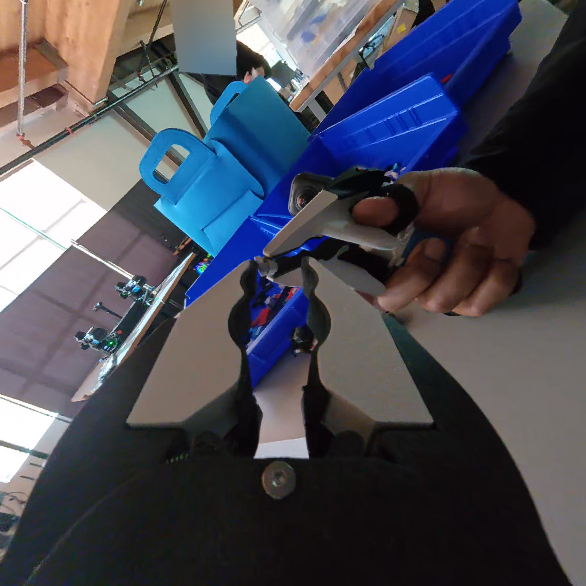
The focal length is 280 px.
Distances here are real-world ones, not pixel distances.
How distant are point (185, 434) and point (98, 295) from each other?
413.6 centimetres

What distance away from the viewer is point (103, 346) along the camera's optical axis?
2.198 m

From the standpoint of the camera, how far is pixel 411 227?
0.196 m

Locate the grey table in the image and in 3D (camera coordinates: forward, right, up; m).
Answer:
(484, 391), at (0.194, 0.127, -0.065)

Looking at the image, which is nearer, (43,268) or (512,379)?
(512,379)

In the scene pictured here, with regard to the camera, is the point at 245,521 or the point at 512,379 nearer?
the point at 245,521

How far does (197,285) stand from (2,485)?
365.9cm

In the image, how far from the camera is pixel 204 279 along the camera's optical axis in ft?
1.876

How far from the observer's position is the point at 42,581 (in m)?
0.038

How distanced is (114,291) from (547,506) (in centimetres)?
421.3

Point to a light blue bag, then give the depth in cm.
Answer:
(233,161), 52.8 cm

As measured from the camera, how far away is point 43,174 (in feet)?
11.498

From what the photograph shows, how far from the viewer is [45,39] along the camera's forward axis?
3.344 metres

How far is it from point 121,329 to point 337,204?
8.373 ft

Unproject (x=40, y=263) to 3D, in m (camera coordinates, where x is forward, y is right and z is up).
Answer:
(3.236, -3.121, 0.367)

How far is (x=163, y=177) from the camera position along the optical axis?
180.64 inches

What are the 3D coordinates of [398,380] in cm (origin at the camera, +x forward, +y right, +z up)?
(7.5, 2.7, -2.3)

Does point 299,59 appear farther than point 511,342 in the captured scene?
Yes

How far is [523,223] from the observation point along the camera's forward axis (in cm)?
20.0
